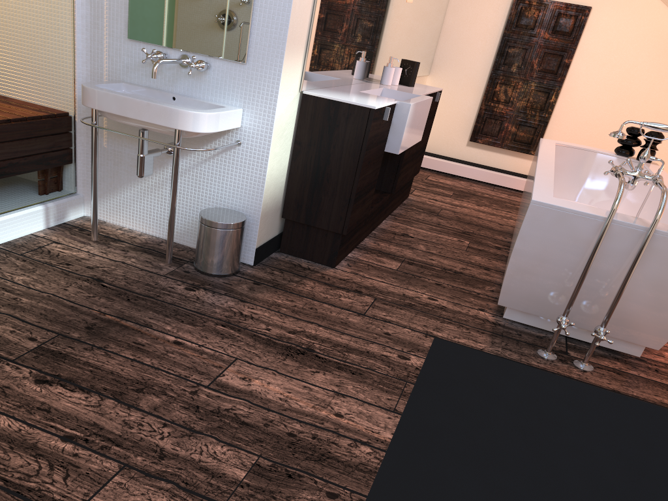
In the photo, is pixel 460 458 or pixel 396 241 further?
pixel 396 241

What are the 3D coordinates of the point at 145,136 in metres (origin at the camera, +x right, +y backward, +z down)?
(-0.82, -2.52, -0.60)

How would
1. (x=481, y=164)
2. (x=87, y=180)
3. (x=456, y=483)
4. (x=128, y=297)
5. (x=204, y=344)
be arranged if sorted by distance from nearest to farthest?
(x=456, y=483) < (x=204, y=344) < (x=128, y=297) < (x=87, y=180) < (x=481, y=164)

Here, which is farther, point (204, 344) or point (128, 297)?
point (128, 297)

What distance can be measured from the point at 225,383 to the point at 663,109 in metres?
4.82

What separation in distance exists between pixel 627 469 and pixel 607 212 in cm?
191

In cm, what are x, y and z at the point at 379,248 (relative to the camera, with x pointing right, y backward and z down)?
(27, -345, -15)

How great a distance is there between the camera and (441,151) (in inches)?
229

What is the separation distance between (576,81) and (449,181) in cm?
142

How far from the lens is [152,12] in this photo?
2575 mm

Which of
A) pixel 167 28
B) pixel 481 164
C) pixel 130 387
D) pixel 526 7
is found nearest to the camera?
pixel 130 387

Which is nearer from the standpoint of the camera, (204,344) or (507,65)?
(204,344)

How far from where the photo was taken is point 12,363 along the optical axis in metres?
1.89

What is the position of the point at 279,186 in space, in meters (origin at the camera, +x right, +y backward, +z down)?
(-0.27, -2.90, -0.43)

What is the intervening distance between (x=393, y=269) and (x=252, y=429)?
157 cm

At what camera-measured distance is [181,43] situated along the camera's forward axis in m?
2.58

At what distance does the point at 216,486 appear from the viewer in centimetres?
158

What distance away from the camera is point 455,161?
5652mm

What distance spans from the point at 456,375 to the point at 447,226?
3.40m

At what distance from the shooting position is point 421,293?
2.94 metres

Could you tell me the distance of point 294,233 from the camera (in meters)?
3.06

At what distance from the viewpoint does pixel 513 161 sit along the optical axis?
5.61m

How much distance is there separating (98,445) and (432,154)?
4735 millimetres
